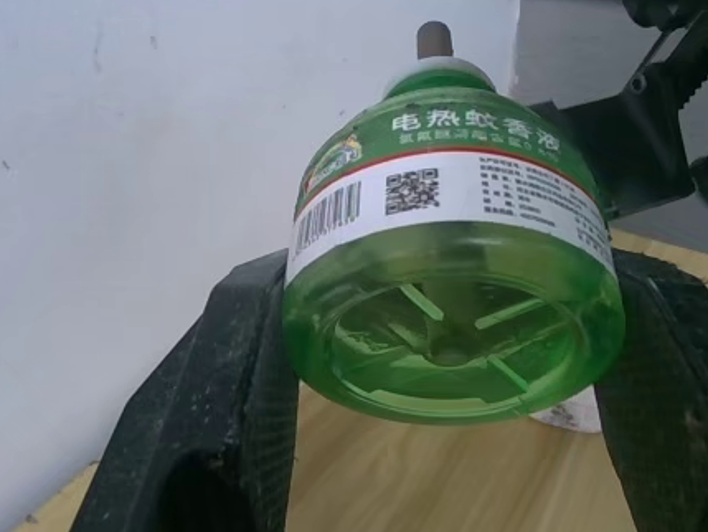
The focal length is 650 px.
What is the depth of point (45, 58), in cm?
24.4
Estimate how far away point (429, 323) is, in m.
0.08
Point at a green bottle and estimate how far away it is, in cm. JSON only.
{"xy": [408, 283], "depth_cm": 6.9}
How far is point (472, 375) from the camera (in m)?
0.09
